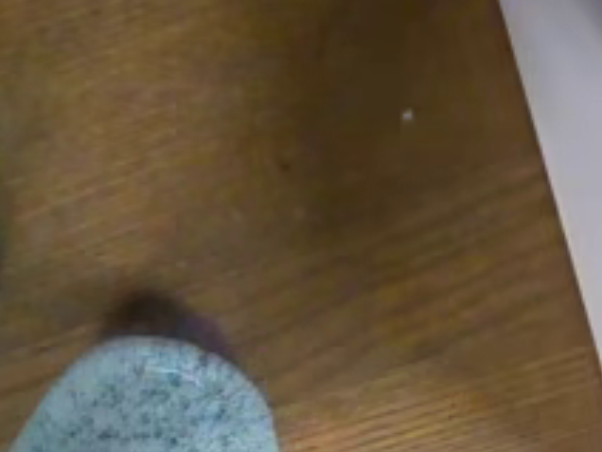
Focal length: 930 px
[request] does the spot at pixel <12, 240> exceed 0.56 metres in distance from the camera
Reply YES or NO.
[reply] NO
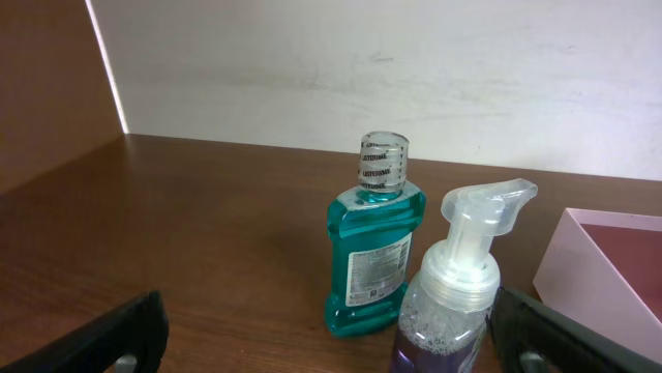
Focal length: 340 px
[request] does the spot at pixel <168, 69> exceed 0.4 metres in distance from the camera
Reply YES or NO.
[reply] YES
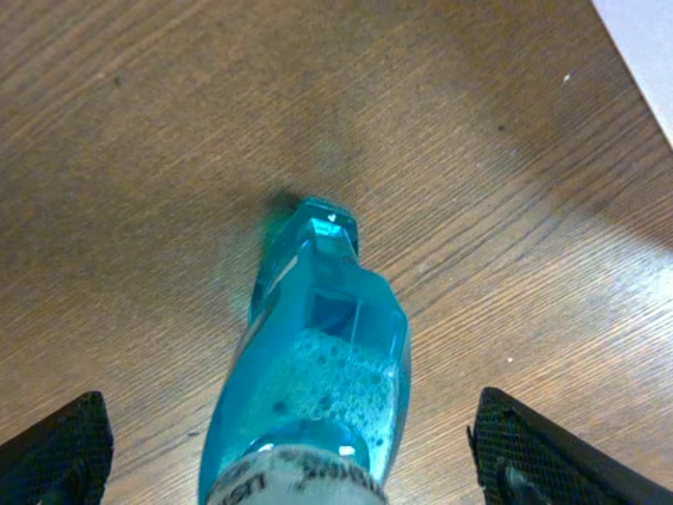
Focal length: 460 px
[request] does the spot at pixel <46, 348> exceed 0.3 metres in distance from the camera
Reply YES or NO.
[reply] NO
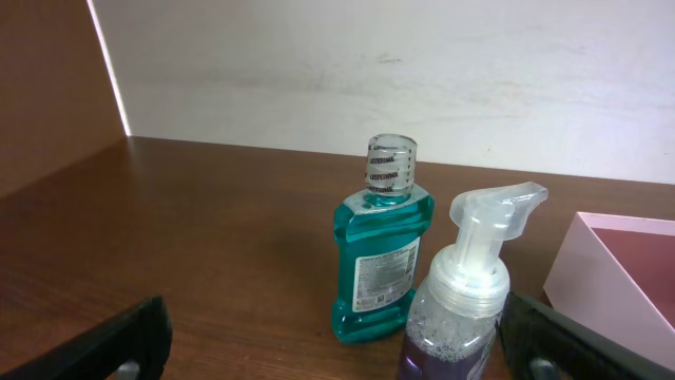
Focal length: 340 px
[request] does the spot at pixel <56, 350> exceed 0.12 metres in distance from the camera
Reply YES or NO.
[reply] NO
